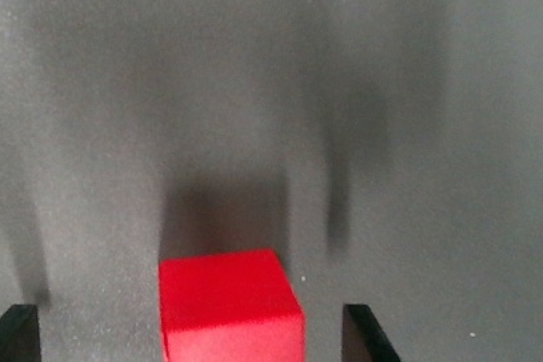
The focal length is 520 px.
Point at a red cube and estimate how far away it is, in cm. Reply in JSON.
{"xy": [232, 319], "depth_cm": 12.9}
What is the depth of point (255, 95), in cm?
14.7
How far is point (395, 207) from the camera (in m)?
0.164
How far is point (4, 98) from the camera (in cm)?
13.8
